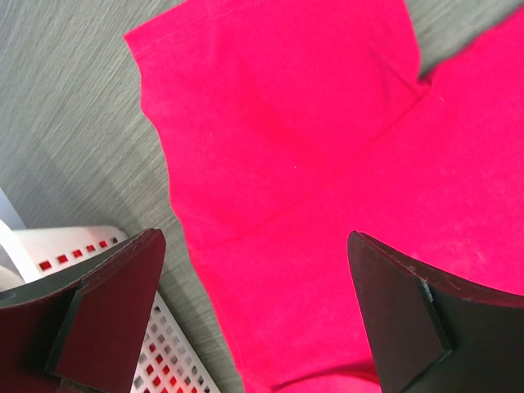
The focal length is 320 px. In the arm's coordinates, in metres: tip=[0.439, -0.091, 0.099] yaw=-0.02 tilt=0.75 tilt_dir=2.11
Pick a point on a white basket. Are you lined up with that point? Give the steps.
White basket: pixel (169, 368)
Spot straight below the gripper: (308, 197)
Offset right in the image ≈ -0.097 m
Offset up in the image ≈ -0.145 m
Image right, in the arm's axes = (cos(yaw), sin(yaw)) = (cos(-0.02), sin(-0.02)) = (1.000, -0.020)
Image up, in the arm's axes = (-sin(yaw), cos(yaw)) = (0.020, 1.000)
Move = offset right * image right + offset up * image up = -0.097 * (1.000, -0.020) + (-0.145) * (0.020, 1.000) = (-0.100, -0.143) m
Goal = tip + move = (0.439, -0.091) + (-0.100, -0.143) = (0.339, -0.234) m
Distance to move = sqrt((-0.100)^2 + (-0.143)^2) = 0.174 m
Lined up (within 0.02 m)? 0.174 >= 0.02, so no
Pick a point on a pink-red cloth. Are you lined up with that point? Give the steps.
Pink-red cloth: pixel (304, 134)
Spot straight below the gripper: (308, 197)
Offset right in the image ≈ -0.004 m
Offset up in the image ≈ 0.043 m
Image right, in the arm's axes = (cos(yaw), sin(yaw)) = (cos(-0.02), sin(-0.02)) = (1.000, -0.020)
Image up, in the arm's axes = (-sin(yaw), cos(yaw)) = (0.020, 1.000)
Move = offset right * image right + offset up * image up = -0.004 * (1.000, -0.020) + 0.043 * (0.020, 1.000) = (-0.003, 0.043) m
Goal = tip + move = (0.439, -0.091) + (-0.003, 0.043) = (0.436, -0.048) m
Distance to move = sqrt((-0.003)^2 + 0.043^2) = 0.043 m
Lined up (within 0.02 m)? 0.043 >= 0.02, so no
